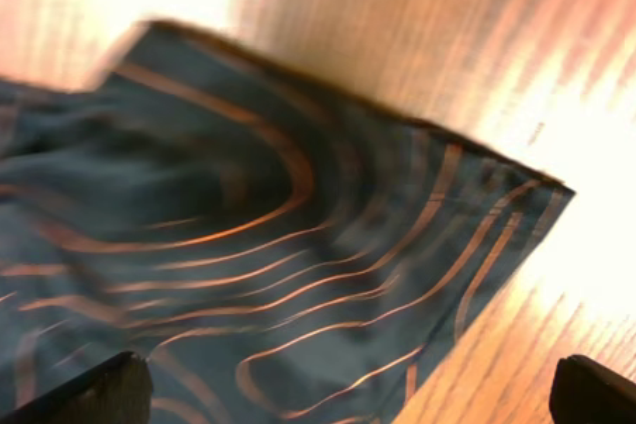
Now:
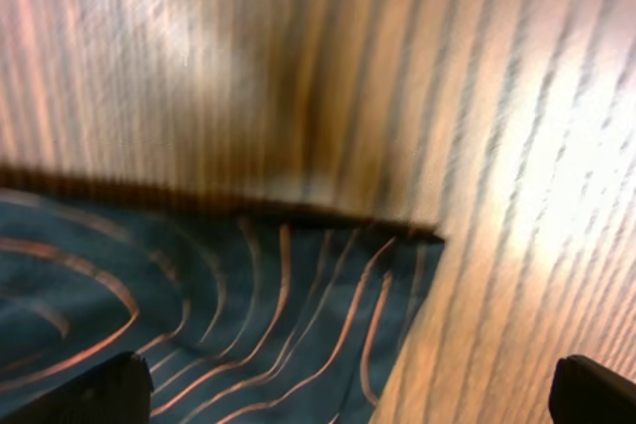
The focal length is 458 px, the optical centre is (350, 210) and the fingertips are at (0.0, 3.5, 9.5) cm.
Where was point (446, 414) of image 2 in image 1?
[510, 366]
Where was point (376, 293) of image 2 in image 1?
[500, 230]
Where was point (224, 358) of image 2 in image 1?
[347, 265]
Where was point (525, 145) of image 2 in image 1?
out of view
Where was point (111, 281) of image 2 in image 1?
[298, 160]
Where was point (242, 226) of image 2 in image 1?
[414, 137]
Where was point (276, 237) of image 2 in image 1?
[442, 153]
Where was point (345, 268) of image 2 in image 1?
[482, 199]
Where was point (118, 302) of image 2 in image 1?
[288, 182]
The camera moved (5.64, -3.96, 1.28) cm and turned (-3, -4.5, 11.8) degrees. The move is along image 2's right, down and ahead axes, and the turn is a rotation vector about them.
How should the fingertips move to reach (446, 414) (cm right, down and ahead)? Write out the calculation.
Same point in image 1: (510, 366)
Lens distortion: small
Corrected for the turn = (510, 366) rotated by (3, 4.5, -11.8) degrees = (576, 304)
Disparity in x = 576 − 446 = 130 px
Pixels from centre = 576 − 350 = 226 px
Depth = (focal length × move right − pixels from centre × move ahead) ÷ disparity = (458 × 5.64 − 226 × 1.28) ÷ 130 = (2583.12 − 289.28) ÷ 130 = 2293.84 ÷ 130 = 17.6 cm
Right of the camera = (x − centre x) × depth ÷ focal length = (446 − 350) × 17.6 ÷ 458 = 3.7 cm
Down from the camera = (y − centre y) × depth ÷ focal length = (414 − 210) × 17.6 ÷ 458 = 7.8 cm
From the fingertips = (right, down, depth) − fingertips = (3.7, 7.8, 17.6) − (0.0, 3.5, 9.5) = (3.7, 4.3, 8.1) cm
Would closing now pinch that exact spot? no
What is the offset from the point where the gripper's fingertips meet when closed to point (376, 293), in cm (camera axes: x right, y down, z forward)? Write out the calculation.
Same point in image 1: (500, 230)
Lens distortion: small
Corrected for the turn = (500, 230) rotated by (3, 4.5, -11.8) degrees = (539, 171)
Disparity in x = 539 − 376 = 163 px
Pixels from centre = 539 − 350 = 189 px
Depth = (focal length × move right − pixels from centre × move ahead) ÷ disparity = (458 × 5.64 − 189 × 1.28) ÷ 163 = (2583.12 − 241.92) ÷ 163 = 2341.2 ÷ 163 = 14.4 cm
Right of the camera = (x − centre x) × depth ÷ focal length = (376 − 350) × 14.4 ÷ 458 = 0.8 cm
Down from the camera = (y − centre y) × depth ÷ focal length = (293 − 210) × 14.4 ÷ 458 = 2.6 cm
From the fingertips = (right, down, depth) − fingertips = (0.8, 2.6, 14.4) − (0.0, 3.5, 9.5) = (0.8, -0.9, 4.9) cm
Would closing now pinch that exact spot? no
